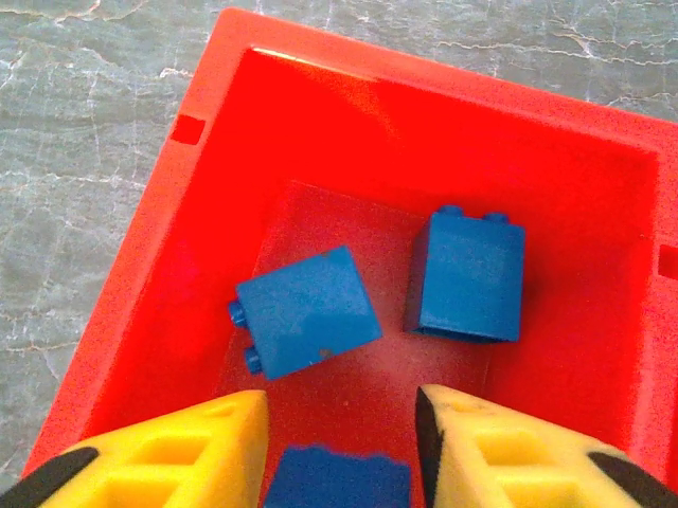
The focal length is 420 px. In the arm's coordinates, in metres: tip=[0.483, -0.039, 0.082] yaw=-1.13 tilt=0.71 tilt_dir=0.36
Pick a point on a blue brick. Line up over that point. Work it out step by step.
Blue brick: pixel (334, 479)
Where the gripper would land: (330, 391)
Offset right in the image ≈ -0.002 m
Offset up in the image ≈ -0.013 m
Image right, in the arm's axes = (cos(yaw), sin(yaw)) = (cos(-1.13), sin(-1.13)) = (0.427, -0.904)
Image up, in the arm's axes = (-sin(yaw), cos(yaw)) = (0.904, 0.427)
Move = offset right × image right + offset up × image up = -0.002 × (0.427, -0.904) + (-0.013) × (0.904, 0.427) = (-0.013, -0.004) m
Goal = tip + move = (0.483, -0.039) + (-0.013, -0.004) = (0.470, -0.043) m
Length of the move = √((-0.013)² + (-0.004)²) = 0.014 m
Already lined up (within 0.02 m)? 0.014 < 0.02, so yes
